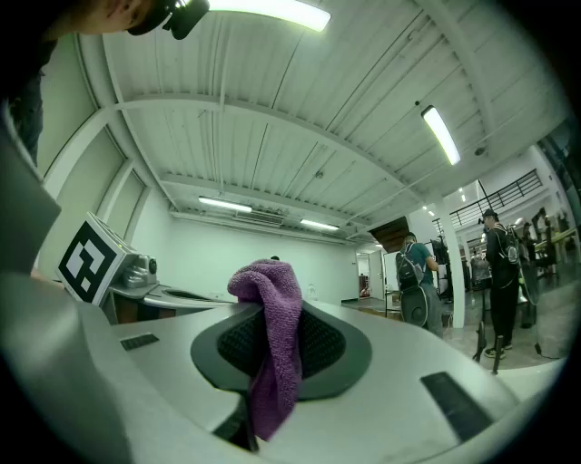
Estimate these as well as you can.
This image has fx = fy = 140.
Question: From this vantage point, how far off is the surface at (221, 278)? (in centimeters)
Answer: 310.1 cm

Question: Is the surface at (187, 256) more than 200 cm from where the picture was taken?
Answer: Yes

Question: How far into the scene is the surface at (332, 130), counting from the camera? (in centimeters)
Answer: 138.8 cm

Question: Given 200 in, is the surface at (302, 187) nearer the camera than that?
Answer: Yes

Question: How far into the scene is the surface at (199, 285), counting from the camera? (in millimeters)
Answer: 2851 mm

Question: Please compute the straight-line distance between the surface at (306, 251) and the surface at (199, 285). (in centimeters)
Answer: 312.6 cm

